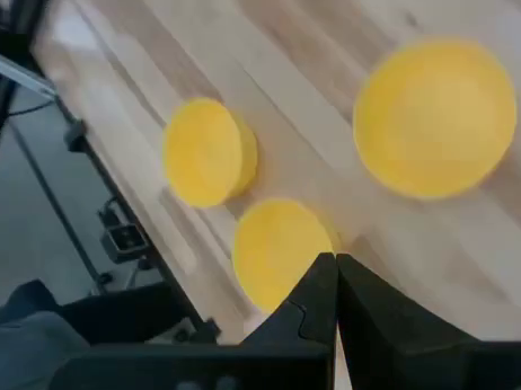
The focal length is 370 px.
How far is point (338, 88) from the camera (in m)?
0.36
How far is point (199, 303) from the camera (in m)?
0.49
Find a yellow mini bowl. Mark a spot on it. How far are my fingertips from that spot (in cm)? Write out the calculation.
Where the fingertips would meet: at (334, 265), depth ≈ 10.9 cm
Yellow mini bowl: at (211, 148), depth ≈ 40.6 cm
Forward = object depth − fingertip depth = 40.6 − 10.9 = 29.7 cm
Right of the fingertips ≈ -10.8 cm
Down from the fingertips ≈ -7.9 cm
Straight-line distance = √(forward² + right² + down²) = √(29.7² + (-10.8)² + (-7.9)²) = 32.6 cm
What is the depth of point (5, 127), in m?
0.72
